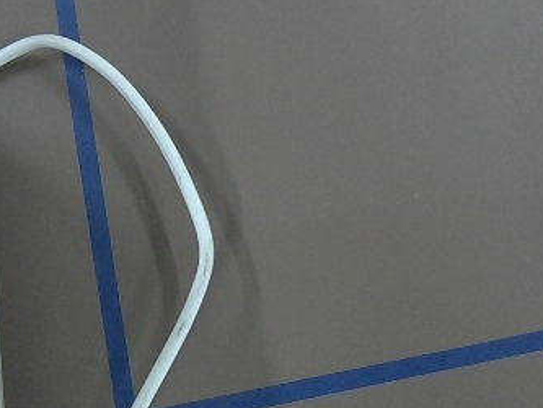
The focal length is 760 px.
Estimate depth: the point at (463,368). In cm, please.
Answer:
About 40.8 centimetres
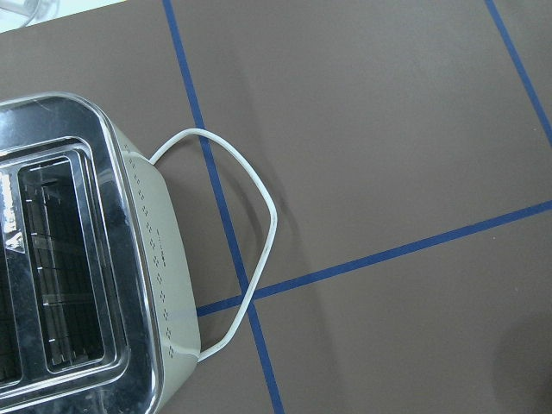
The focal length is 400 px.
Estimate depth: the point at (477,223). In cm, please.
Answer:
About 46.8 centimetres
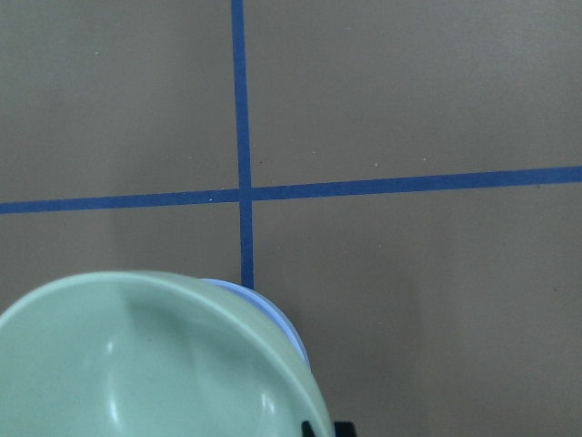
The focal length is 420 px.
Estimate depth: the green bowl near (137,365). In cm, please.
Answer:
About 19.1 centimetres
